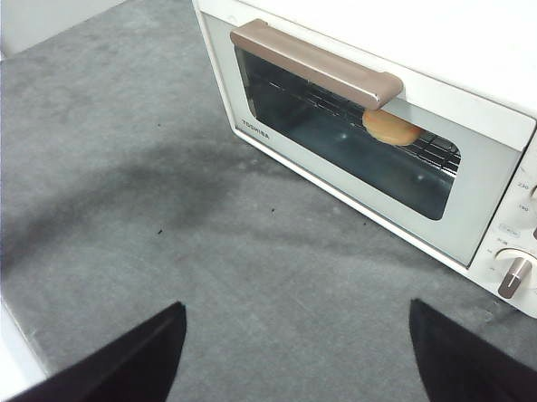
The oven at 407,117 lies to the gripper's right.
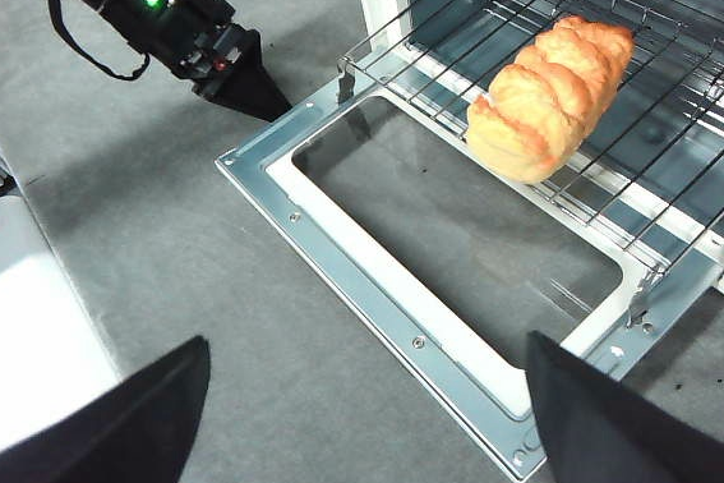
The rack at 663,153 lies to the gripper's right.
